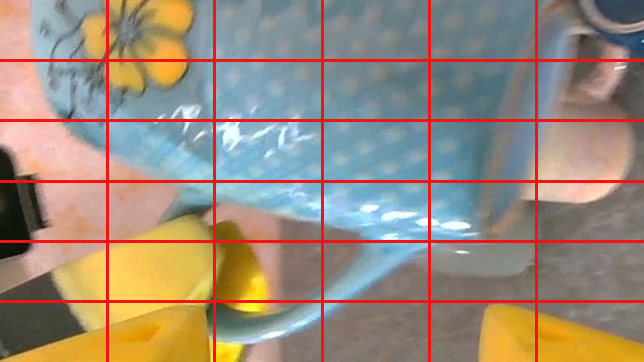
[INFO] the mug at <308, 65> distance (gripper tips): 4.5 centimeters.
